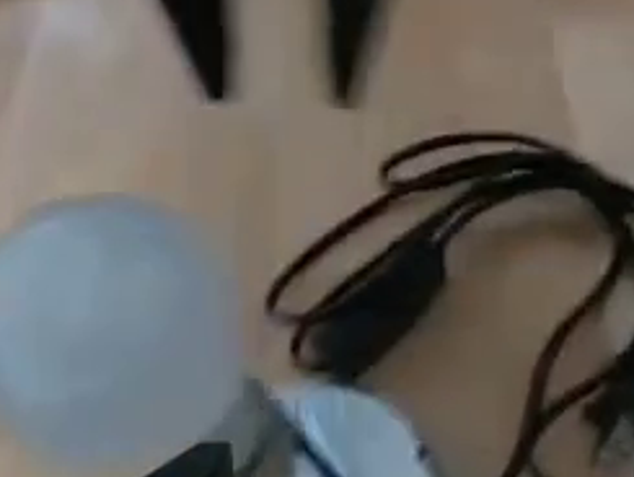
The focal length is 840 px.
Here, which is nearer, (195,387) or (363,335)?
(195,387)

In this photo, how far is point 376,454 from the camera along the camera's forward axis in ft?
0.882

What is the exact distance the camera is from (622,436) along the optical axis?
25.5 cm

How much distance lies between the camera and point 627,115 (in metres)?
0.335

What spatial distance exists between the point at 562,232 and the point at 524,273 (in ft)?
0.073

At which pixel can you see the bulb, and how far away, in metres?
[102, 333], 0.163 metres

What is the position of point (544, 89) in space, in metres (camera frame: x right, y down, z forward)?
(0.096, -0.062, 0.358)

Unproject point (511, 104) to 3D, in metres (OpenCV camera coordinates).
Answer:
(0.083, -0.056, 0.360)

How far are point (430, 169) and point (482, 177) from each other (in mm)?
27

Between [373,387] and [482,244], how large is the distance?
2.77 inches

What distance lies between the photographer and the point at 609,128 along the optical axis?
0.334 meters

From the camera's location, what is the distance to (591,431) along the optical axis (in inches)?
10.37

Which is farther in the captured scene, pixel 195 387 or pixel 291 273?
pixel 291 273

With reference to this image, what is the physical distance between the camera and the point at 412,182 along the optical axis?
0.347m

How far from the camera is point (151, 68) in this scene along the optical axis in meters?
0.463

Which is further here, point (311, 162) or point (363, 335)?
point (311, 162)

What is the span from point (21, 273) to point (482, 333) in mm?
177

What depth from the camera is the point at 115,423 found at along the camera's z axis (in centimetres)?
16.4
